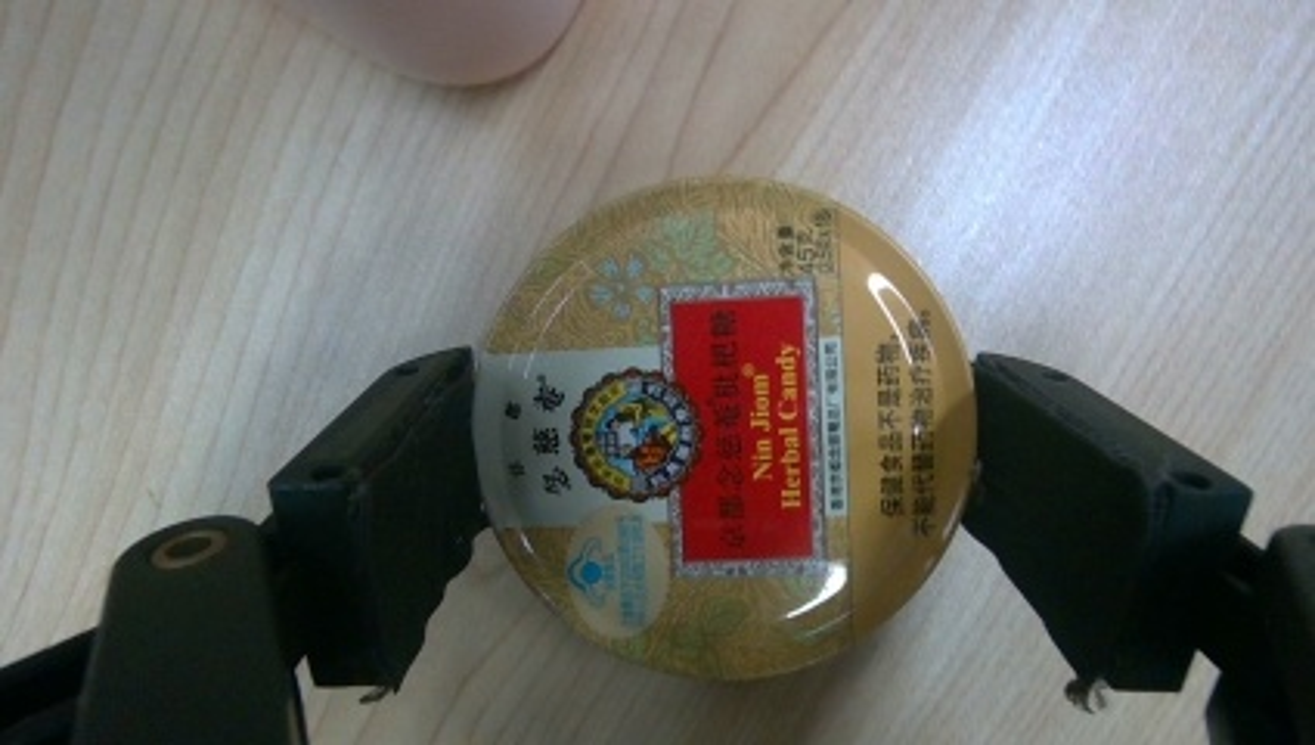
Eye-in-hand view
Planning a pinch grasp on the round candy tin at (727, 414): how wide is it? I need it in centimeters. 6.4
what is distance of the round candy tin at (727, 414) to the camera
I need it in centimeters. 8.4
